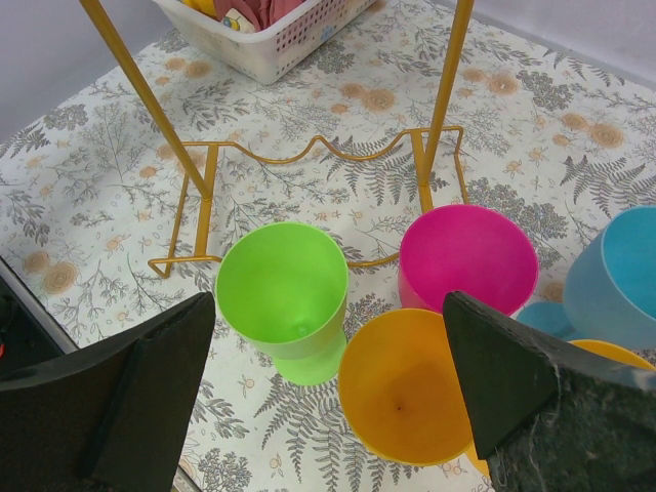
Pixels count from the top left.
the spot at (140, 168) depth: 517mm.
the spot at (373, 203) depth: 470mm.
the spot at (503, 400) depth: 100mm.
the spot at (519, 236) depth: 257mm.
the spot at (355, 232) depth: 453mm.
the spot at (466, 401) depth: 127mm.
